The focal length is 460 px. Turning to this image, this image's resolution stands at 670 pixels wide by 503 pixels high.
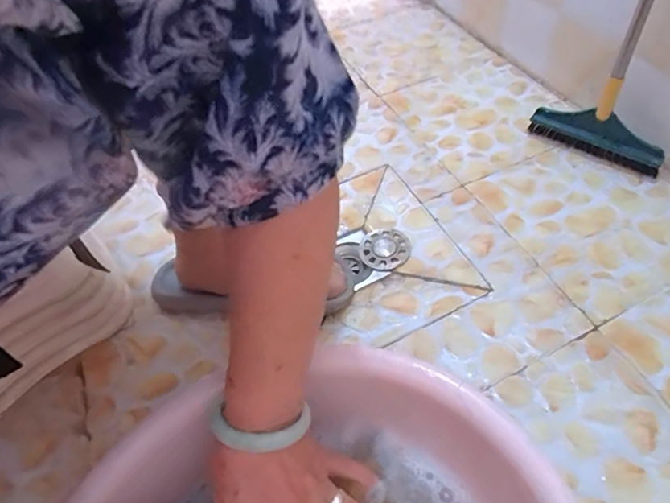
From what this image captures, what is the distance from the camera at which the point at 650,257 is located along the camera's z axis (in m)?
0.615

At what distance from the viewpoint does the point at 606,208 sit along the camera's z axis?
2.218 ft

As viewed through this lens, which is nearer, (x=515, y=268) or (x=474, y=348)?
(x=474, y=348)

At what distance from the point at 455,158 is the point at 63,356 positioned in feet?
2.087

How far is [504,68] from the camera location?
92.0 cm

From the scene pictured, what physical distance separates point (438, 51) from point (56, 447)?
3.100 ft

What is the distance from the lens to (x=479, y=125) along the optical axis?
0.832 metres

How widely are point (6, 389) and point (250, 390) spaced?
1.242 feet

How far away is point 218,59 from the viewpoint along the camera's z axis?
8.06 inches

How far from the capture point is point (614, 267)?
24.06 inches

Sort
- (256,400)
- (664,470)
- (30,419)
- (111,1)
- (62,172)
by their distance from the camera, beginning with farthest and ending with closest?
(30,419) → (664,470) → (256,400) → (62,172) → (111,1)

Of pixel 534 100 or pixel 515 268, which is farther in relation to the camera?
pixel 534 100

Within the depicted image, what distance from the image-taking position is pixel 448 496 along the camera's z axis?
1.375ft

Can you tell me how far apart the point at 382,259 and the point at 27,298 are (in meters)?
0.432

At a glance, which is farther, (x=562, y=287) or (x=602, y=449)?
(x=562, y=287)

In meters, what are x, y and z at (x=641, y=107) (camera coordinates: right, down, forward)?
(0.505, -0.238, 0.706)

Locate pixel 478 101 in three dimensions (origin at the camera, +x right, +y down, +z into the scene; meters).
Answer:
(0.281, -0.294, 0.870)

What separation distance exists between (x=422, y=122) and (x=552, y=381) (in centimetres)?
51.9

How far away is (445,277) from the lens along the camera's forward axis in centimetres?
63.7

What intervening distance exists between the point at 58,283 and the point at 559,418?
0.598 meters

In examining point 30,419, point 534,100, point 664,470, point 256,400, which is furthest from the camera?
point 534,100

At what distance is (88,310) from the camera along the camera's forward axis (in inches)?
23.72

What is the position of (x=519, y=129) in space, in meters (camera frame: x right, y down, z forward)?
(0.339, -0.222, 0.807)
